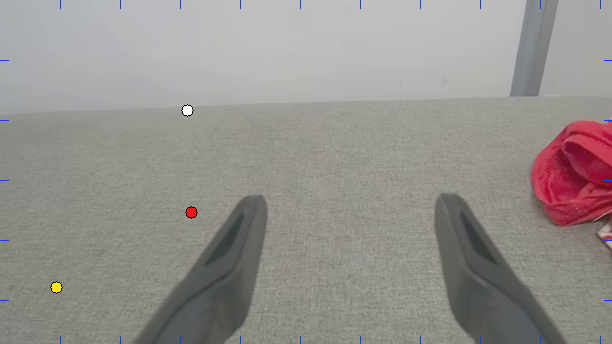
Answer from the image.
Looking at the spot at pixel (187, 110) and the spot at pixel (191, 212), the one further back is the spot at pixel (187, 110).
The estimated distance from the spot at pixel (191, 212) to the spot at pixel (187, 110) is 192 mm.
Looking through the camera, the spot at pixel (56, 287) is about 259 mm away.
